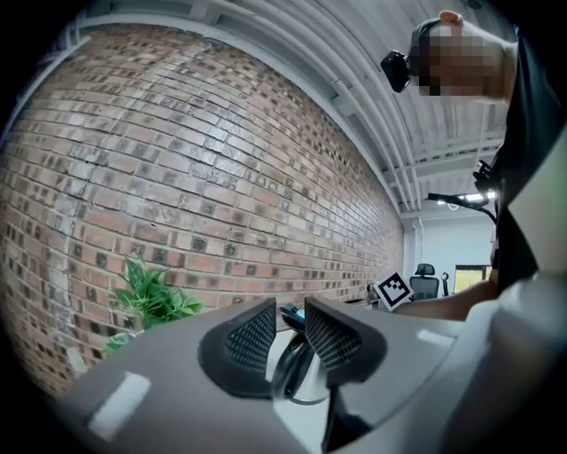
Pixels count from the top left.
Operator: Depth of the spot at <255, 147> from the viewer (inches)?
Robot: 21.0 in
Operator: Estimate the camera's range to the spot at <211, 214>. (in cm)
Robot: 42.2 cm
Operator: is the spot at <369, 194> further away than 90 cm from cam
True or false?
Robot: True
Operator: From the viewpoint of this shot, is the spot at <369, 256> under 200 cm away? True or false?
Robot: True
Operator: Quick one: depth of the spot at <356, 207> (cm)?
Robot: 106.0 cm
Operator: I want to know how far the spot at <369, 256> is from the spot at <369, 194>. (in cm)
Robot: 66.6 cm
